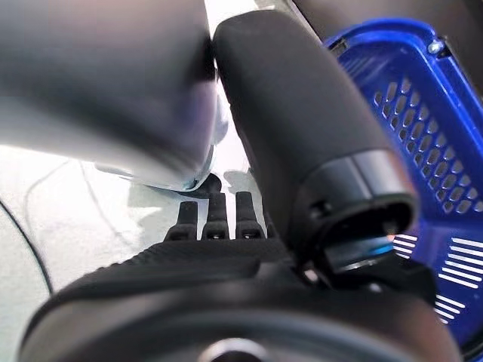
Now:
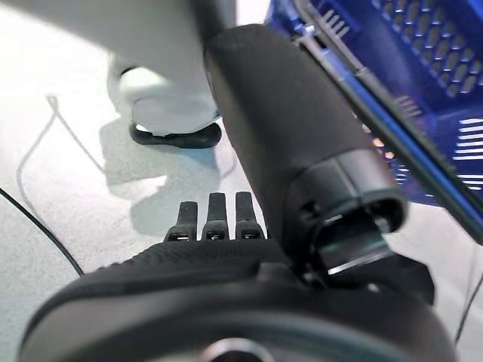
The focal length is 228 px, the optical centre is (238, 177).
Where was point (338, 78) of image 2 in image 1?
hidden
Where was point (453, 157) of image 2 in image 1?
[435, 276]
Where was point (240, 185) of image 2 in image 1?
hidden
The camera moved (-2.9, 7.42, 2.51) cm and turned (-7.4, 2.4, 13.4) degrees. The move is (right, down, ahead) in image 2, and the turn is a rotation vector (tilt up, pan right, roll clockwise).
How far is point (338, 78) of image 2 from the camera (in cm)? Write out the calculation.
In image 1: hidden, so can't triangulate
Estimated depth ≈ 23.3 cm
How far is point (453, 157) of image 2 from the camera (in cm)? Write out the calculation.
In image 1: (435, 276)
Lens distortion: small
Without the rotation = (435, 276) rotated by (7.4, -2.4, -13.4) degrees = (426, 197)
Shift in y = 197 - 157 = 40 px
Pixels from centre = 197 - 177 = 20 px
Depth = (focal length × move down - pixels from centre × move ahead) / shift = (228 × 7.42 - 20 × 2.51) / 40 = (1691.76 - 50.2) / 40 = 1641.56 / 40 = 41.0 cm
